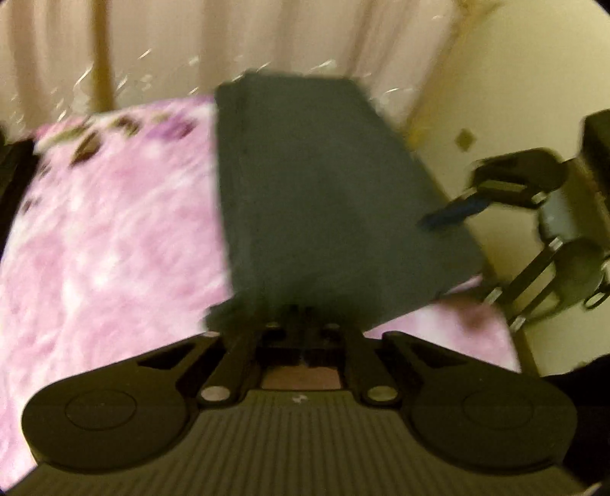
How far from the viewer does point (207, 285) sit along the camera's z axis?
0.667ft

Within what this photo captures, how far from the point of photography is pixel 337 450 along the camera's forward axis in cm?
4.4

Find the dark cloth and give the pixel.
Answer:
[313,191]

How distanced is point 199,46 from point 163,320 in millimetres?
803

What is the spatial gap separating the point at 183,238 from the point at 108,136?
19.9cm

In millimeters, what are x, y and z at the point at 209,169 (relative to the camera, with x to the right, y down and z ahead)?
(-98, -77, 272)

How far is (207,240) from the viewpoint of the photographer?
0.740 ft

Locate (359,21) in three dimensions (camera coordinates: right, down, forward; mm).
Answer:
(163, -677, 644)

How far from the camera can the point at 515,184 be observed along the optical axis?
0.640ft

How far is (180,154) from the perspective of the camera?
275mm

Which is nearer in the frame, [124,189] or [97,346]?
[97,346]

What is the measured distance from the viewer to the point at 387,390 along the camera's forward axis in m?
0.061

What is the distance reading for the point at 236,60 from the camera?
70.3 centimetres

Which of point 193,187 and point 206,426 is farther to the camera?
point 193,187

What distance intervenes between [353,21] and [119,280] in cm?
88.5

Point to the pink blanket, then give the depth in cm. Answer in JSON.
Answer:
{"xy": [107, 237], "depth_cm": 20.2}

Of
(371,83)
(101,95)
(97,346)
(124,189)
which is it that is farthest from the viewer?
(371,83)

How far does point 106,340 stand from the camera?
0.517ft

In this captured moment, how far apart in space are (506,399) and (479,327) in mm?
226
